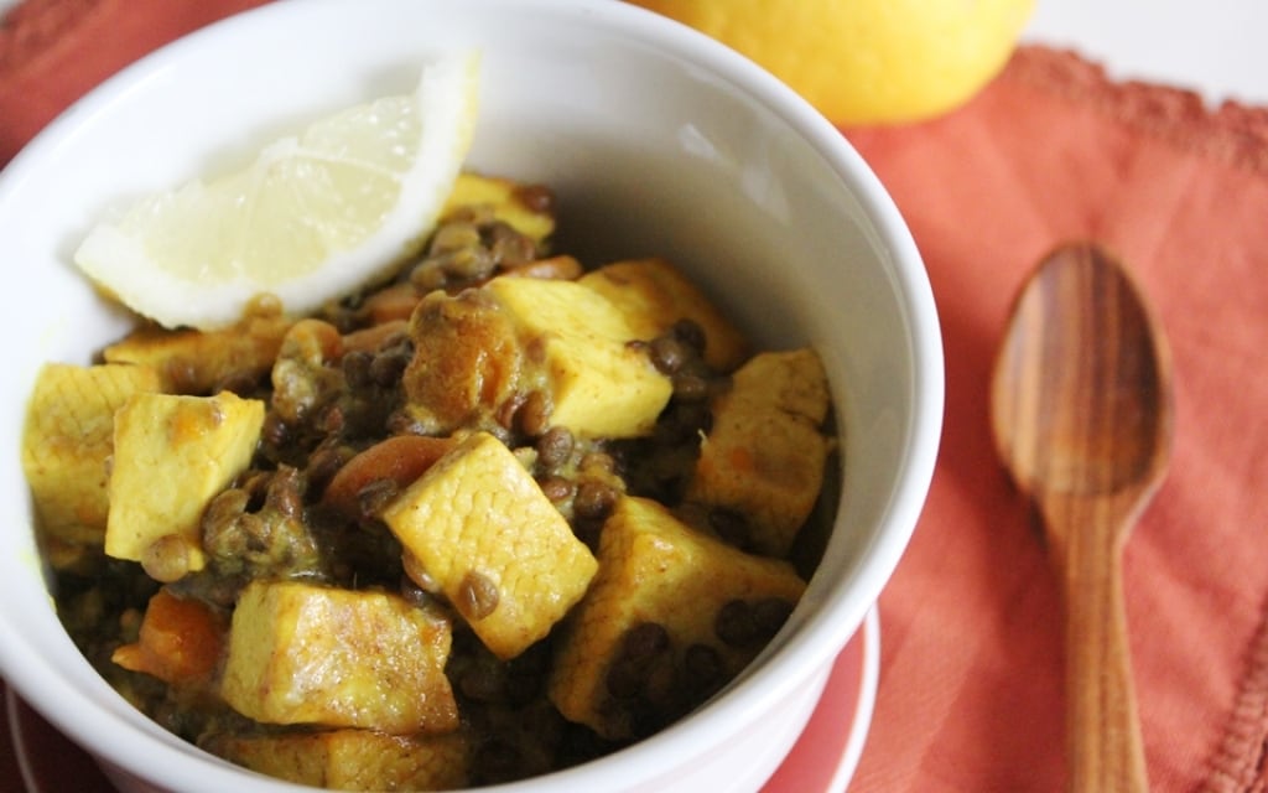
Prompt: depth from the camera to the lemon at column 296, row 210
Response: 29.1 cm

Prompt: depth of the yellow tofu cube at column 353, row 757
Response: 24.2 cm

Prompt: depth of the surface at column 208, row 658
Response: 25.6 cm

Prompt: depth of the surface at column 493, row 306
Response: 27.0 cm

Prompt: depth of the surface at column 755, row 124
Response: 28.0 cm

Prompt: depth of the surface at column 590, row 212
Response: 31.5 cm

